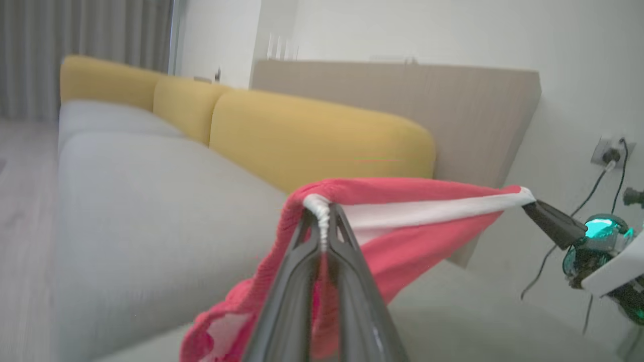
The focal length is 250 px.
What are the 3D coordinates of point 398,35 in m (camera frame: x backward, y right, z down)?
(-1.208, 0.382, -0.781)

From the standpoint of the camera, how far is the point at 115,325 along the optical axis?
32.4cm

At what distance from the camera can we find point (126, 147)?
2.720 ft

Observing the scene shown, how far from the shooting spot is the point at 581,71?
0.77 m

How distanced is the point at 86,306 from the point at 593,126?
1.32 metres

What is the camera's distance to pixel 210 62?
6.664 feet

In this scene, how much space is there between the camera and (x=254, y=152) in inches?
41.60

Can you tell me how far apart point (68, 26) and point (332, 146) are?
3.11 meters

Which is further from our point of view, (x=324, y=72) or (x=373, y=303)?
(x=324, y=72)

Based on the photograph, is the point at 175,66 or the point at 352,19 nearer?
the point at 352,19

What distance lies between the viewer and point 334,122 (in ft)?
2.54

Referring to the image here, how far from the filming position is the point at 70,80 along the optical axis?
1.76m

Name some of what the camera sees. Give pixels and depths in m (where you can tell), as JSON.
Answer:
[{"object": "grey sofa seat", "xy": [150, 215], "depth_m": 0.471}, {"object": "garment", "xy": [403, 237]}, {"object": "beige wall panel", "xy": [452, 111], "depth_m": 0.814}]

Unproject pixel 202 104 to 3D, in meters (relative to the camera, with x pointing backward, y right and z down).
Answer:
(-1.406, -0.691, -0.505)

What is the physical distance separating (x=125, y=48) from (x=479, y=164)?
3428 mm

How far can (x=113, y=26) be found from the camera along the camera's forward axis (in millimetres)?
2366

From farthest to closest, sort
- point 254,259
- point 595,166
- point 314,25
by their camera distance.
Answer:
point 314,25, point 595,166, point 254,259

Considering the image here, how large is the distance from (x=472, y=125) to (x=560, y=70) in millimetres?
408
